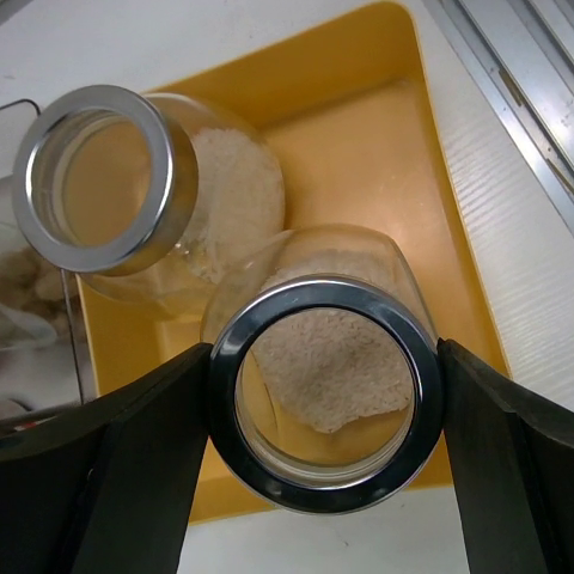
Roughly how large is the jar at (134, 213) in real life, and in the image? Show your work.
Real span ≈ 9.2 cm
Endpoints: (90, 285), (203, 102)
Span in pixels = √((203 - 90)² + (285 - 102)²) = 215 px
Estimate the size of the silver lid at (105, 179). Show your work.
Real span ≈ 6.7 cm
Endpoints: (105, 85), (105, 274)
Span in pixels = 274 - 85 = 189 px
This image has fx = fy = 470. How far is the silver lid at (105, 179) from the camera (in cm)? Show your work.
Distance = focal length × real span / span in pixels = 470 × 6.7 / 189 = 16.7 cm
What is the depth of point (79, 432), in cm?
7.8
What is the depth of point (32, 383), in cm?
29.2
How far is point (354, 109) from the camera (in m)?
0.256
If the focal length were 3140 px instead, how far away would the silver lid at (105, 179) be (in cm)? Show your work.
Distance = focal length × real span / span in pixels = 3140 × 6.7 / 189 = 111.3 cm
